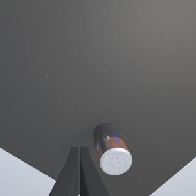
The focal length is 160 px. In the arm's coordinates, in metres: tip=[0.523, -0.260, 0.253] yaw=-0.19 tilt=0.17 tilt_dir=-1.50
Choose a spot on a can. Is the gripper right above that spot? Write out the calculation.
Can: at (111, 150)
Where the gripper would land: (74, 80)
Offset right in the image ≈ 0.070 m
Offset up in the image ≈ -0.113 m
Image right, in the arm's axes = (cos(yaw), sin(yaw)) = (cos(-0.19), sin(-0.19)) = (0.982, -0.189)
Image up, in the arm's axes = (-sin(yaw), cos(yaw)) = (0.189, 0.982)
Move = offset right × image right + offset up × image up = 0.070 × (0.982, -0.189) + (-0.113) × (0.189, 0.982) = (0.047, -0.124) m
Target = tip + move = (0.523, -0.260) + (0.047, -0.124) = (0.570, -0.384) m
Length of the move = √(0.047² + (-0.124)²) = 0.133 m
Lined up (within 0.02 m)? 0.133 ≥ 0.02, so no
